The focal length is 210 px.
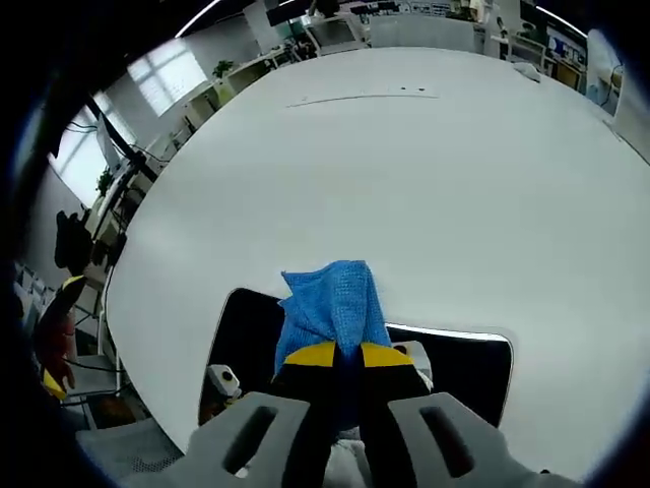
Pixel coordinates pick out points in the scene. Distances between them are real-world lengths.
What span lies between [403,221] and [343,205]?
56 mm

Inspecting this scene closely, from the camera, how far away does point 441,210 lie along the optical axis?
162 millimetres

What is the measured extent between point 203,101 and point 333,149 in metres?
5.170

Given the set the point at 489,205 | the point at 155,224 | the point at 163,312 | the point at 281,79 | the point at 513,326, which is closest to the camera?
the point at 513,326

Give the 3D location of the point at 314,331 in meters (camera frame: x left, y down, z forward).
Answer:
(0.013, 0.047, 0.113)

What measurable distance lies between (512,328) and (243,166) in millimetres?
366

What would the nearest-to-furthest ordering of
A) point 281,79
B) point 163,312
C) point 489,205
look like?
point 489,205 → point 163,312 → point 281,79

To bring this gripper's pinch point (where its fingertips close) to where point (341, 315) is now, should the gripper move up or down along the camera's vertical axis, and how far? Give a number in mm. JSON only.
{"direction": "up", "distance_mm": 22}

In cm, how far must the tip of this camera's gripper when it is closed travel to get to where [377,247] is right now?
6.8

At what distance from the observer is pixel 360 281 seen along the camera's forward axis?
0.111m

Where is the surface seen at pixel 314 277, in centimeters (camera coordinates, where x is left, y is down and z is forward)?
(1.4, 1.8, 12.9)

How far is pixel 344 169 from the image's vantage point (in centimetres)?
21.5

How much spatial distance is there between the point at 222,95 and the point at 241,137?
12.704ft

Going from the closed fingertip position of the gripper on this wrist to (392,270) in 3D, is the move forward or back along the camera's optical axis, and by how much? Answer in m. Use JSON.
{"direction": "forward", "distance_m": 0.022}

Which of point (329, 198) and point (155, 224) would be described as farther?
point (155, 224)

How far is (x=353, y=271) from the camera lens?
113 mm

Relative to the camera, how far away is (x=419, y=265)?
14.6cm

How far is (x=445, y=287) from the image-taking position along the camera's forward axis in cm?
13.3

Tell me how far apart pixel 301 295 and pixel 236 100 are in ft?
2.810

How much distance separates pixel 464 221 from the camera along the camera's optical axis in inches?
5.99

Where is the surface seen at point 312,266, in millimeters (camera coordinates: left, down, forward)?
(20, 15, 169)

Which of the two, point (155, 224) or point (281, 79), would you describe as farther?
point (281, 79)

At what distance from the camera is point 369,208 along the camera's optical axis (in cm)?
18.2

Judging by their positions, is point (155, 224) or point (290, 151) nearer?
point (290, 151)

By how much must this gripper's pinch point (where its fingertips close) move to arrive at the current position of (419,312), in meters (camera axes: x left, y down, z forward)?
(-0.044, -0.012, 0.003)

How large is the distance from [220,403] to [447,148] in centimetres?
33.4

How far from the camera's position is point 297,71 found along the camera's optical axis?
57.8cm
